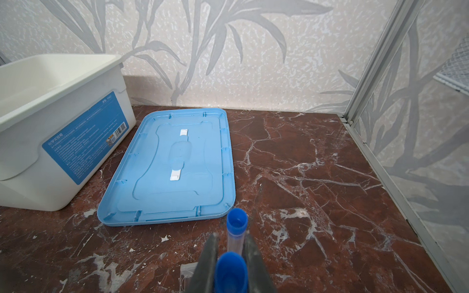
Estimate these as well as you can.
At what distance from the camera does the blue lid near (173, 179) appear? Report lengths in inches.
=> Roughly 13.5 inches
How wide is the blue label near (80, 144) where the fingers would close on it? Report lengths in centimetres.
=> Roughly 9.5 centimetres
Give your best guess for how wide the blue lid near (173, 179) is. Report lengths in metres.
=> Roughly 0.251 metres
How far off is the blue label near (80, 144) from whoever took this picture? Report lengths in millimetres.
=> Roughly 321 millimetres
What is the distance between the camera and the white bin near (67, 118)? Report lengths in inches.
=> Roughly 11.4 inches
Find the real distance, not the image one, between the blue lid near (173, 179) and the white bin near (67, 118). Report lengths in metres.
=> Roughly 0.209 metres
